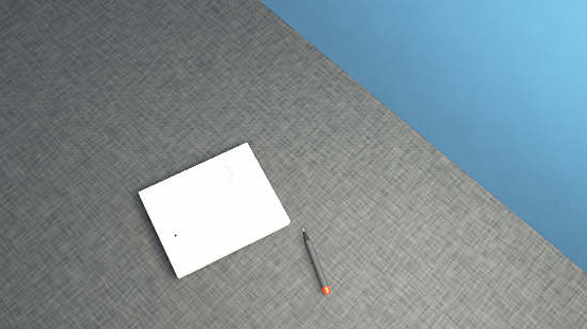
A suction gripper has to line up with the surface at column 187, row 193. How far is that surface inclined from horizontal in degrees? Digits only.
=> 0
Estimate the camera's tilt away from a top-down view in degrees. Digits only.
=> 23
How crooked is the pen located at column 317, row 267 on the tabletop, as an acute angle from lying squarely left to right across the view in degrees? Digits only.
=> 70
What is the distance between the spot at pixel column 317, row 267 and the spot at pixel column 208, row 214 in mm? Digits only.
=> 164
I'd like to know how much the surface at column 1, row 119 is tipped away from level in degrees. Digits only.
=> 0
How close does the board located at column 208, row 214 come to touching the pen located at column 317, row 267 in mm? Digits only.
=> 19
